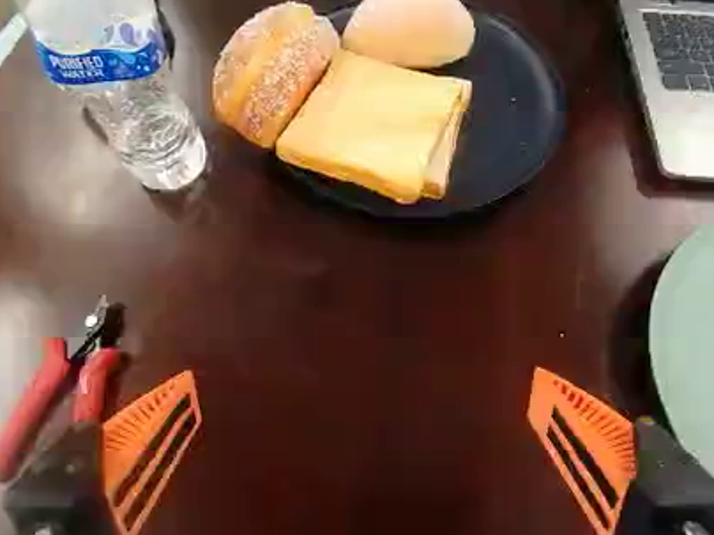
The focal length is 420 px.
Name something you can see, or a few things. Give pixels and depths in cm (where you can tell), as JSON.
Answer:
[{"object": "pliers", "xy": [43, 401], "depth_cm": 25.2}, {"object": "sugary bun", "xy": [271, 71], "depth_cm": 29.8}, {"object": "smooth domed bun", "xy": [409, 23], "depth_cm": 34.9}, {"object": "clear plastic bottle", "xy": [119, 53]}, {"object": "round black plate", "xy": [515, 124], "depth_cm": 35.2}]

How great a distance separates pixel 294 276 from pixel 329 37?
0.619 feet

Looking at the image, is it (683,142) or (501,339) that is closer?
(501,339)

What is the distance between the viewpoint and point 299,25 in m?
0.317

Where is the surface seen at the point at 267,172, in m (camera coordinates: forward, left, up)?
(0.341, 0.071, 0.075)

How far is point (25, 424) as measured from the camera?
246mm

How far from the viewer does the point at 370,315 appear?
11.14 inches

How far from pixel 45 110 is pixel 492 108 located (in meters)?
0.386

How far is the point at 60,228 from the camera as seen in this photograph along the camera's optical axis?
31.9cm

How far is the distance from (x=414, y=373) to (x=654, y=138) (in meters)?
0.273

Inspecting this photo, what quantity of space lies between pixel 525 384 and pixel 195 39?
1.382 feet

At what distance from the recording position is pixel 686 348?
25.8cm

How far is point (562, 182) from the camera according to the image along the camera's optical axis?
1.089ft

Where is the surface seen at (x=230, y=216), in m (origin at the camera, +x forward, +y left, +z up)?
(0.322, 0.096, 0.038)

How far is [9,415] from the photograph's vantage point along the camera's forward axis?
255 millimetres

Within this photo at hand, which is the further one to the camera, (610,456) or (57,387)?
(57,387)

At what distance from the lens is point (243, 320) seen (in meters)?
0.283

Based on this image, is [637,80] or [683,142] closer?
[683,142]
